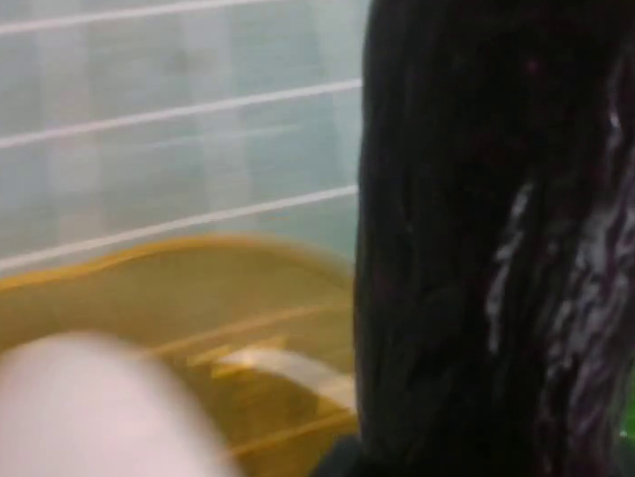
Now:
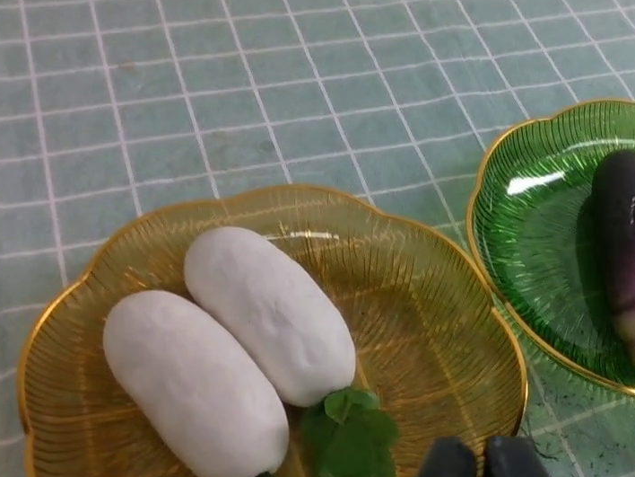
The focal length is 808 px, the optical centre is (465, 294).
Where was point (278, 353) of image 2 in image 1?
out of view
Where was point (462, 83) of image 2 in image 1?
out of view
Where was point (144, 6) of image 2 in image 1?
out of view
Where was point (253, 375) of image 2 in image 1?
out of view
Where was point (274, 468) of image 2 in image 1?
out of view
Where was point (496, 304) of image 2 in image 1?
out of view
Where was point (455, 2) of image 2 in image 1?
out of view
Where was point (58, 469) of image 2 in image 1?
out of view
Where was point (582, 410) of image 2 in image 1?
out of view
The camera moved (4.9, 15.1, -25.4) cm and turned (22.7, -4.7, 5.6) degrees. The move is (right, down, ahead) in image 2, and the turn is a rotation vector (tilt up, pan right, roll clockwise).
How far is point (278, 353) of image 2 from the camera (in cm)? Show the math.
Match in image 1: out of view, so can't triangulate
Depth ≈ 40.9 cm
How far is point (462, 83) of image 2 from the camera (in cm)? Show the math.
Match in image 1: out of view, so can't triangulate
Depth ≈ 63.4 cm
